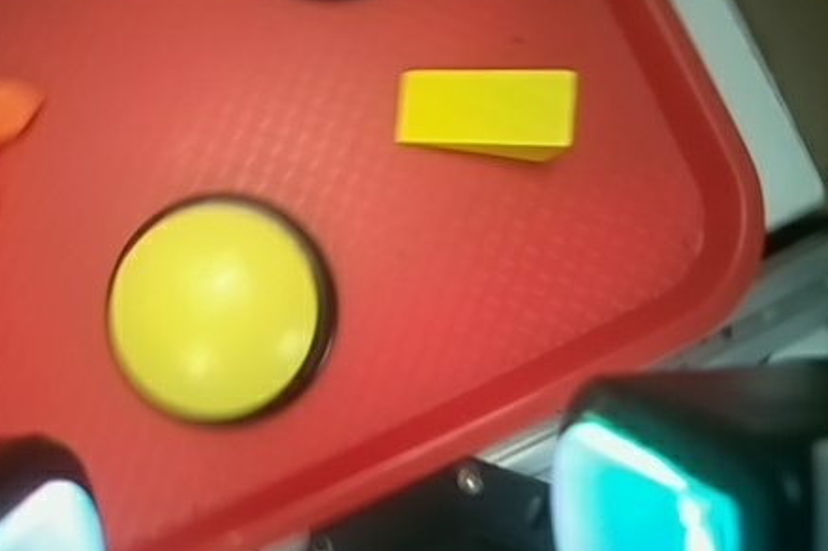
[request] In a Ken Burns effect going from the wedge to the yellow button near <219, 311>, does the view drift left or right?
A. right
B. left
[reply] B
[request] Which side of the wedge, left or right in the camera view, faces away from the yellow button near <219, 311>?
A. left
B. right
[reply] B
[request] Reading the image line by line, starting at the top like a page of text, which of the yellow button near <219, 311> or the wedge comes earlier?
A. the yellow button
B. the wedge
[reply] B
